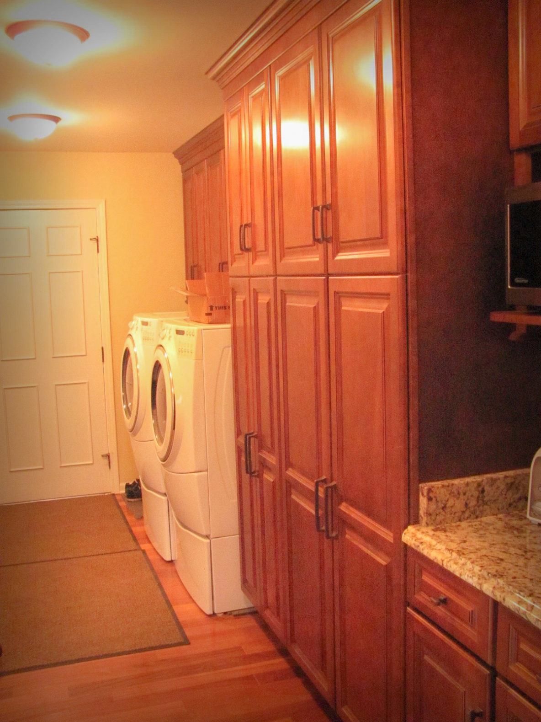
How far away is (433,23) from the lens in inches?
68.8

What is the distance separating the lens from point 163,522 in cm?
402

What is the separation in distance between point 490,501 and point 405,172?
88 centimetres

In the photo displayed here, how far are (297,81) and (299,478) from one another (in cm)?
129

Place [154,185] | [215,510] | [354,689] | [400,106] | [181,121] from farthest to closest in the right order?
1. [154,185]
2. [181,121]
3. [215,510]
4. [354,689]
5. [400,106]

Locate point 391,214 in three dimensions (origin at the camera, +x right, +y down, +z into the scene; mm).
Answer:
(298, -360, 1800)

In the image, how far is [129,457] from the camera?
17.6 ft

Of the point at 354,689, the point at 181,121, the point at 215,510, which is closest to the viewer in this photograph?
the point at 354,689

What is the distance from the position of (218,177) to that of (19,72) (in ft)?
4.58

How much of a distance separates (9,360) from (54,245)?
0.86m

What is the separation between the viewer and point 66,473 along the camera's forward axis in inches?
207

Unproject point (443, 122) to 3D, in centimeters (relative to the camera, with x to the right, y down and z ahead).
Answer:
(42, -58, 178)

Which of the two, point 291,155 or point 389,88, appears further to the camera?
point 291,155

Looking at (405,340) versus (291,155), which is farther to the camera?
(291,155)

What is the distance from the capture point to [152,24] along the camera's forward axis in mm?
2566

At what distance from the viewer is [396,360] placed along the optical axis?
182cm

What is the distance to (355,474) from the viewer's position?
82.0 inches

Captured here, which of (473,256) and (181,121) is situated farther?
(181,121)

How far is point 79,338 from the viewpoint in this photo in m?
5.22

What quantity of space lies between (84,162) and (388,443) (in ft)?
12.9

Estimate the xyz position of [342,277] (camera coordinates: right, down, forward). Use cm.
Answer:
(21, -24, 208)

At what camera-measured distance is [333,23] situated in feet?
6.70

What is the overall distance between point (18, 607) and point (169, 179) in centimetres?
308
